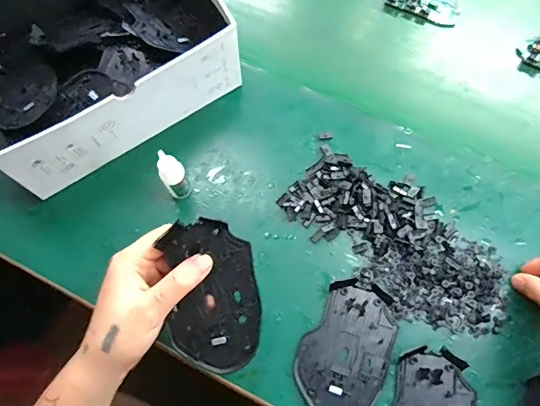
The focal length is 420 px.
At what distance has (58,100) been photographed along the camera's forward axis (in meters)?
0.420

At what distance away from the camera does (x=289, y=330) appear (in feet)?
1.213

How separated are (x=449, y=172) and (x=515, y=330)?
156 mm

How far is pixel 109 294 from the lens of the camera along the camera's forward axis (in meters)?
0.314

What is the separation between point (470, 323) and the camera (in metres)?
0.368

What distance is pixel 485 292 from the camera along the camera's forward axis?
37.4 cm

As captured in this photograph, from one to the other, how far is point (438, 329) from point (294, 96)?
0.902ft

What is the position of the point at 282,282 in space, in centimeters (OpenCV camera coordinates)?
(1.1, 7.3, 38.4)

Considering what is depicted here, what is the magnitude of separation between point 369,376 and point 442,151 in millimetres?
234

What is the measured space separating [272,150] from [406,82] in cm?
17.6

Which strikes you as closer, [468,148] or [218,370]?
[218,370]

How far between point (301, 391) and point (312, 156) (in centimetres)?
22.0

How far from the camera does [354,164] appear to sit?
0.416 metres

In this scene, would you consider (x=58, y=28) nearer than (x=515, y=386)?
No

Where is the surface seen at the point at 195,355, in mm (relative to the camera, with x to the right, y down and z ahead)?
(-57, 116, 319)

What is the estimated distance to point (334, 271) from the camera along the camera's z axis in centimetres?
38.7

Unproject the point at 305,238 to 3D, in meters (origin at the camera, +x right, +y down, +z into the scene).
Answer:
(0.034, 0.033, 0.399)

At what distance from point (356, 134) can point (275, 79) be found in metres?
0.113

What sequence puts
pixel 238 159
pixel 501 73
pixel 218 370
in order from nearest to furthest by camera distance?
pixel 218 370 < pixel 238 159 < pixel 501 73

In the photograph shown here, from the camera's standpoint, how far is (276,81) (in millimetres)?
467

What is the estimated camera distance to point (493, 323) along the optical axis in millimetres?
367

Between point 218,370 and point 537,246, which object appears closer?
point 218,370

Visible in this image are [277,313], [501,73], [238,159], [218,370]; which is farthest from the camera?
[501,73]
